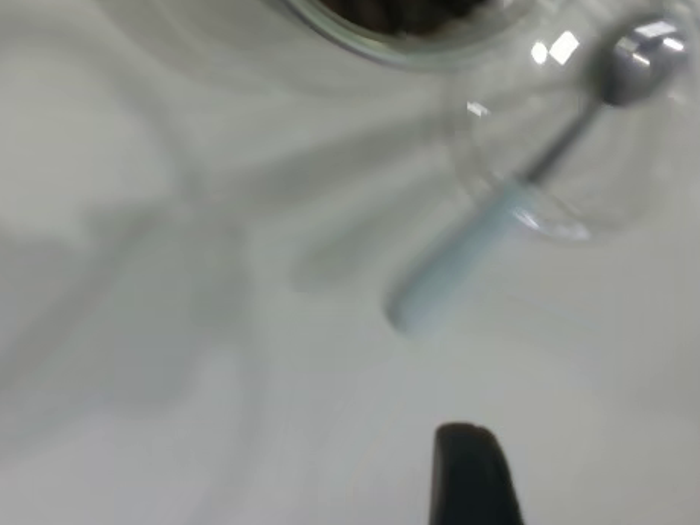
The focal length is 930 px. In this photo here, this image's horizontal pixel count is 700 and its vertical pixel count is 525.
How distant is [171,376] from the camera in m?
0.260

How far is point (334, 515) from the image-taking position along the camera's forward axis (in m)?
0.293

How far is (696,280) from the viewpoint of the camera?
13.56 inches

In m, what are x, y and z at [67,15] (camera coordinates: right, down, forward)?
(-0.069, -0.061, 0.230)

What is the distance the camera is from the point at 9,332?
23.8 centimetres

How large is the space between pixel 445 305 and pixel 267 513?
0.280ft

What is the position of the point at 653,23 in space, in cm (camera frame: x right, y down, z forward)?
(9.9, -7.8, 31.3)

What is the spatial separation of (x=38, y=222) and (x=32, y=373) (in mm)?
40

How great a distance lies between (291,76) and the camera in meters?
0.259

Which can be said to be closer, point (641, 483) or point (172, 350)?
point (172, 350)

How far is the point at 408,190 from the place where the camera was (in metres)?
0.283

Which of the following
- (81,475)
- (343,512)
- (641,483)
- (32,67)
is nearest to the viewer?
(32,67)

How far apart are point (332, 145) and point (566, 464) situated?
148 millimetres

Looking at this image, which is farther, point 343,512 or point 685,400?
point 685,400

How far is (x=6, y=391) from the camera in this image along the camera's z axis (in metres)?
0.241

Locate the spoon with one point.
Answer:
(490, 230)

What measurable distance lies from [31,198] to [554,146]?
0.536ft

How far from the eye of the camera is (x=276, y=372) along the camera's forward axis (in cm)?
27.5
